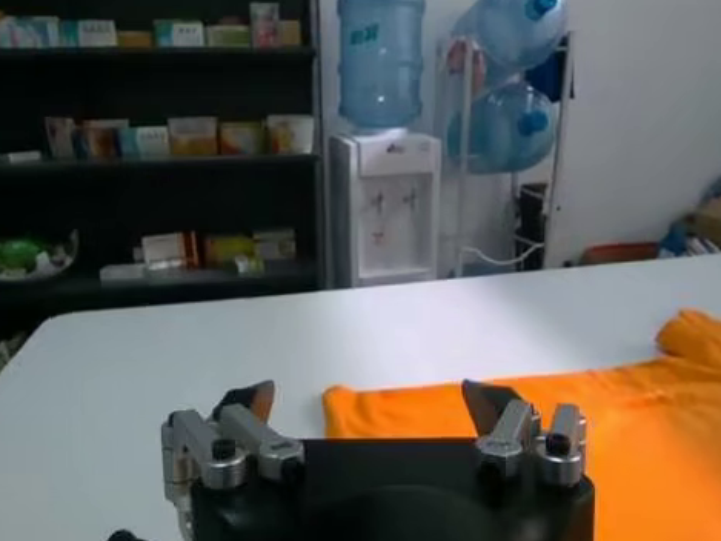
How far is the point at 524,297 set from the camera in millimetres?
615

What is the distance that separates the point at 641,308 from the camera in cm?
58.2

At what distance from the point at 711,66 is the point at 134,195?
2.341 meters

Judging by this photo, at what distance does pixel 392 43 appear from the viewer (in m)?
1.485

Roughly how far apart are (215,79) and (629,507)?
67.41 inches

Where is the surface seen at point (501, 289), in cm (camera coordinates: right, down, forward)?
(17.8, 2.4, 64.1)

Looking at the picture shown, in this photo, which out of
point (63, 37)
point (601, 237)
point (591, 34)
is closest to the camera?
point (63, 37)

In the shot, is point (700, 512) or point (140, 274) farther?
point (140, 274)

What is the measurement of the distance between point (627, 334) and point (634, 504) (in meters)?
0.253

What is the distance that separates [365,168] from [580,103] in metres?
1.068

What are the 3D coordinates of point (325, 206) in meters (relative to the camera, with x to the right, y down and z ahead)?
(-0.120, -0.214, 1.699)

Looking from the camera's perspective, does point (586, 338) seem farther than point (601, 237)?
No

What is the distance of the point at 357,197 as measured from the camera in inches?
60.89

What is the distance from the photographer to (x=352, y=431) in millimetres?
385

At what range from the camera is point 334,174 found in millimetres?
1672

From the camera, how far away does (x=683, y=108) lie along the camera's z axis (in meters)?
2.143

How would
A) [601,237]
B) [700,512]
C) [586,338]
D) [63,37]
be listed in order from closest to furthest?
[700,512]
[586,338]
[63,37]
[601,237]

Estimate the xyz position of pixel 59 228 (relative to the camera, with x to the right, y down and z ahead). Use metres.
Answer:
(-1.048, -0.147, 1.722)

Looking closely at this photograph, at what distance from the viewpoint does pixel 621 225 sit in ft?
7.478

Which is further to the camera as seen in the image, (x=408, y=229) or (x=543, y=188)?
(x=543, y=188)

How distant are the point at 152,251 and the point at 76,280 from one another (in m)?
0.255

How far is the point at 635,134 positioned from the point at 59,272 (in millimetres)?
2287

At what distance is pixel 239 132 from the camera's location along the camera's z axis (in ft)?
5.492
